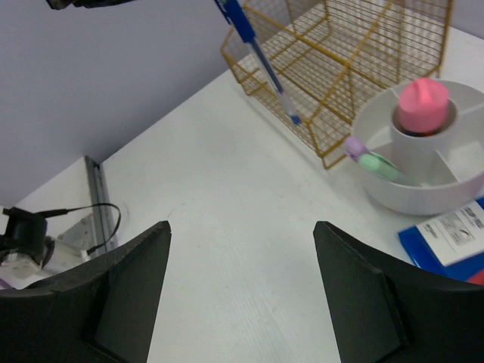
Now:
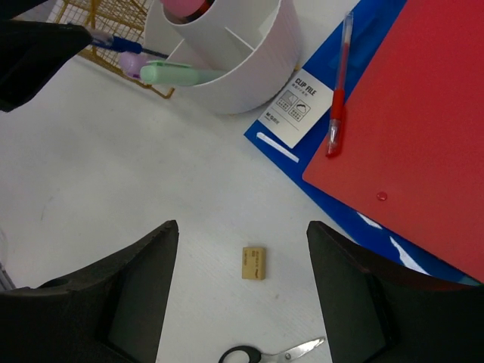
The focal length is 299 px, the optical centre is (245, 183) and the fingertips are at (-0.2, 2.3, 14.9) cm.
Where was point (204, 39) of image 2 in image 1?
[409, 150]
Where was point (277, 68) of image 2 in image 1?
[461, 197]
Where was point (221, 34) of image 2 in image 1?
[429, 152]
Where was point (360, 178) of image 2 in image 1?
out of view
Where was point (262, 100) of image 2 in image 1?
[426, 213]
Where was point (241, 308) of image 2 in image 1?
out of view
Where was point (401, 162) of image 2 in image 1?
out of view
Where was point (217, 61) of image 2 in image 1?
[404, 166]
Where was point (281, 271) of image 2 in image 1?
out of view
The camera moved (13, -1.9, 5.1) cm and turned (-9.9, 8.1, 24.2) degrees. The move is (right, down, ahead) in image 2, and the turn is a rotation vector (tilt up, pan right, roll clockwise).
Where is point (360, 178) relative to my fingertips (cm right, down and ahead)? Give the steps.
In image 1: out of view, so can't triangulate
Depth by eye ≈ 27.0 cm
Right of the camera = (x - centre x) × depth / focal length = (360 - 245) × 27.0 / 299 = 10.4 cm
Down from the camera = (y - centre y) × depth / focal length = (178 - 183) × 27.0 / 299 = -0.5 cm
From the fingertips = (right, down, depth) - fingertips = (10.4, -0.5, 27.0) - (-0.2, 2.3, 14.9) = (10.6, -2.8, 12.1) cm
Would closing now pinch that exact spot? no
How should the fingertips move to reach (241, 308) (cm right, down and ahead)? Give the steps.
In image 1: out of view, so can't triangulate
Depth by eye ≈ 31.0 cm
Right of the camera = (x - centre x) × depth / focal length = (241 - 245) × 31.0 / 299 = -0.4 cm
Down from the camera = (y - centre y) × depth / focal length = (308 - 183) × 31.0 / 299 = 13.0 cm
From the fingertips = (right, down, depth) - fingertips = (-0.4, 13.0, 31.0) - (-0.2, 2.3, 14.9) = (-0.2, 10.7, 16.1) cm
Would closing now pinch that exact spot? no
